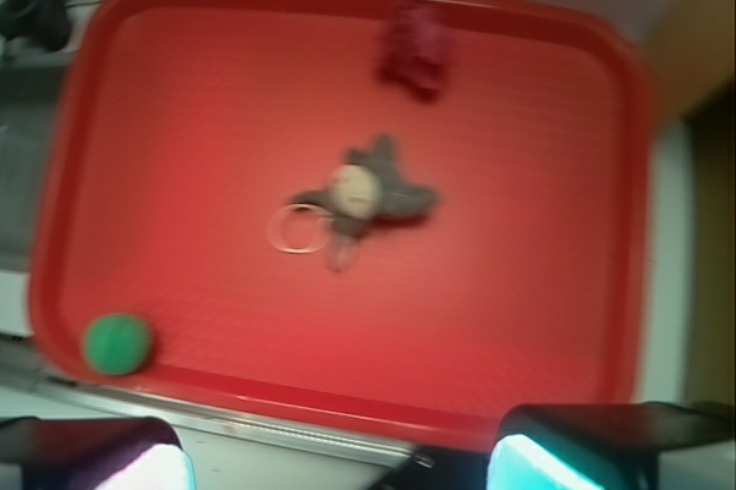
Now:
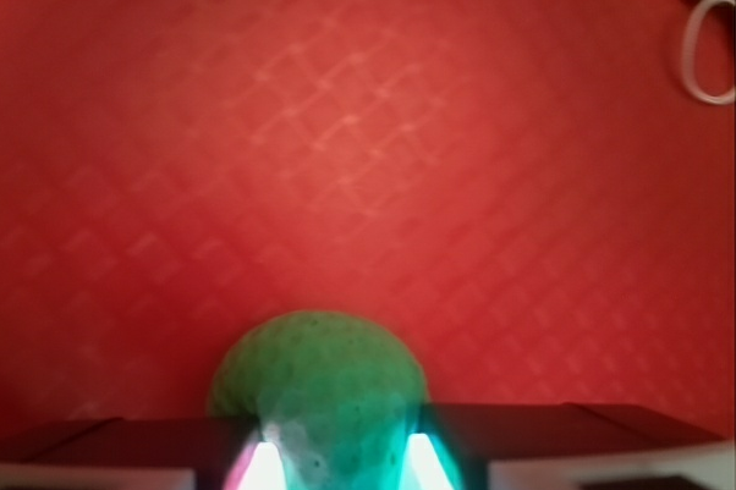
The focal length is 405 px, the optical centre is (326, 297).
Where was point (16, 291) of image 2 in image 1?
[68, 309]
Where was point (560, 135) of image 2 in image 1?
[227, 270]
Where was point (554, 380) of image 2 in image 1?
[226, 358]
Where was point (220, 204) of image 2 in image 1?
[120, 289]
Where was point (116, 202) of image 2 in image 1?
[95, 287]
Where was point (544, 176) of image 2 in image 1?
[221, 284]
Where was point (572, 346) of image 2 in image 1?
[233, 346]
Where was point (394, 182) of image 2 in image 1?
[169, 285]
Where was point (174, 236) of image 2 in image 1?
[107, 297]
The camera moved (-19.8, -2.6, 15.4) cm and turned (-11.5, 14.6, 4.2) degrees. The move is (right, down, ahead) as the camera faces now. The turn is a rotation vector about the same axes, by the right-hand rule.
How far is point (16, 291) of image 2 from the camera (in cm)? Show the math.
Match in image 1: (68, 309)
Lens distortion: too large to triangulate
Estimated depth ≈ 7.7 cm
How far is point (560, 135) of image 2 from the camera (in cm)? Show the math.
Match in image 1: (227, 270)
Lens distortion: too large to triangulate
Estimated depth ≈ 9.4 cm
